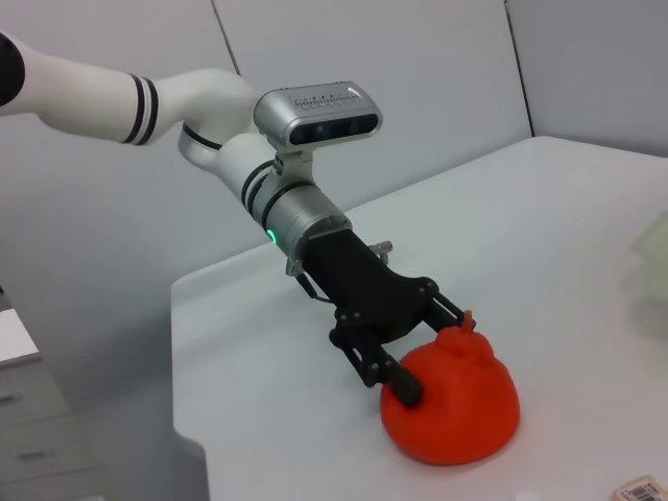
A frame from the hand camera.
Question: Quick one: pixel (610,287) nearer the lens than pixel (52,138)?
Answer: yes

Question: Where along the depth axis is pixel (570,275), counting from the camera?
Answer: 54.5 centimeters

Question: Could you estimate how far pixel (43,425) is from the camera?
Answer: 130.6 centimeters

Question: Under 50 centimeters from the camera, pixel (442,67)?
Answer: no

